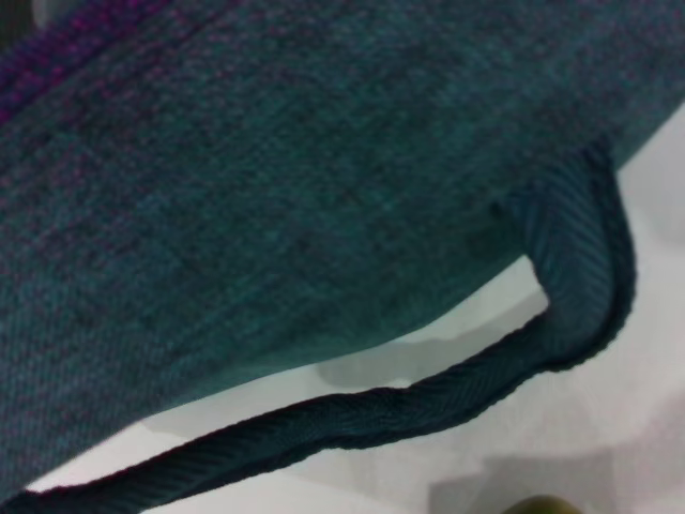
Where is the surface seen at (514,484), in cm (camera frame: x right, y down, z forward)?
(6.4, 8.7, 25.3)

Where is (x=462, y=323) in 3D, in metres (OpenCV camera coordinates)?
(0.042, 0.024, 0.244)

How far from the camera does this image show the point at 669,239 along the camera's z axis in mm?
226

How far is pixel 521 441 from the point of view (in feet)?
0.817

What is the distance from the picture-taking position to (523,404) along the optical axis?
0.246 m

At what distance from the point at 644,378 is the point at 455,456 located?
0.250 feet

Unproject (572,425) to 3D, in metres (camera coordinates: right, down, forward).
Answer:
(0.083, 0.062, 0.244)

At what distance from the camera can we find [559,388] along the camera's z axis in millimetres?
242

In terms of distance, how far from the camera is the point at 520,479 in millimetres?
252

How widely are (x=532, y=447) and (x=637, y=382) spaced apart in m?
0.045

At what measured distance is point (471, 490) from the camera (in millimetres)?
256

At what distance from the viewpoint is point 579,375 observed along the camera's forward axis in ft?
0.787

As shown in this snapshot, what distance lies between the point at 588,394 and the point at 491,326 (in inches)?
1.68

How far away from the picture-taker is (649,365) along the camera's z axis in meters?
0.234

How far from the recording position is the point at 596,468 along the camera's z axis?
0.246m
